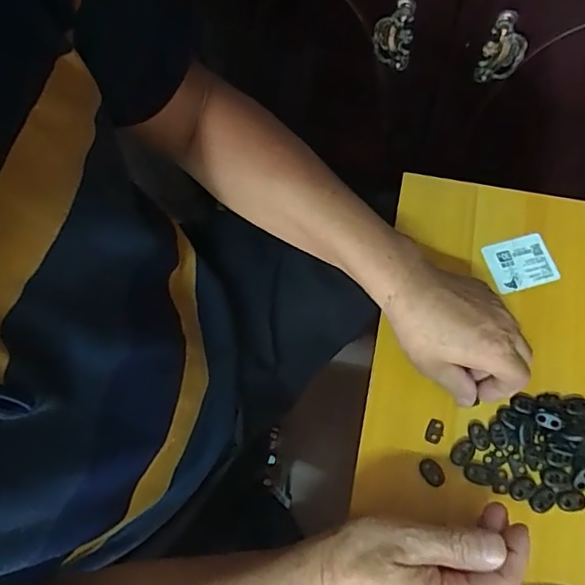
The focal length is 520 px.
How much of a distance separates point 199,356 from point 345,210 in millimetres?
164

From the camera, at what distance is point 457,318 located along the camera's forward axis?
379 millimetres

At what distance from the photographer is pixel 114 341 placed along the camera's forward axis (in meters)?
0.316

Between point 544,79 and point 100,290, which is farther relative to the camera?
point 544,79

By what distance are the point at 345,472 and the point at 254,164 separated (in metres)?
0.666

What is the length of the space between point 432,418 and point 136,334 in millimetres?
249

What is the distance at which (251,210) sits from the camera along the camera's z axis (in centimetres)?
43.2

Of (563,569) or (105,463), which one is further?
(563,569)

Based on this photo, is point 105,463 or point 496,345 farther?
point 496,345

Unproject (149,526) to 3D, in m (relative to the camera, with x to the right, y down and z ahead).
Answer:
(-0.117, 0.192, 0.437)

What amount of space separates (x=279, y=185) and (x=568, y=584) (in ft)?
1.204

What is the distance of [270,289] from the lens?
1.746 ft

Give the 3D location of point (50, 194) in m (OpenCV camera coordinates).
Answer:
(-0.115, -0.047, 0.249)

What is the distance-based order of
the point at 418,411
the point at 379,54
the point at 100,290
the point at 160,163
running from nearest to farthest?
the point at 100,290 < the point at 418,411 < the point at 160,163 < the point at 379,54

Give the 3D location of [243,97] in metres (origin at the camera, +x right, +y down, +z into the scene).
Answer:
(-0.039, -0.155, 0.414)

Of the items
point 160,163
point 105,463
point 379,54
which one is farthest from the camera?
point 379,54

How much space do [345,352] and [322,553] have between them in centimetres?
65.6

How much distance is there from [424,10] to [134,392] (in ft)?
1.639

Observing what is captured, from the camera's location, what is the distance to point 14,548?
0.282 m

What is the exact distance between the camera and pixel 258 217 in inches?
17.08

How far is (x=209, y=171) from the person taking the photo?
422 mm

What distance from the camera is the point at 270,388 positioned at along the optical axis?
0.542 meters

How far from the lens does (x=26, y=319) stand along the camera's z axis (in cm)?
25.3
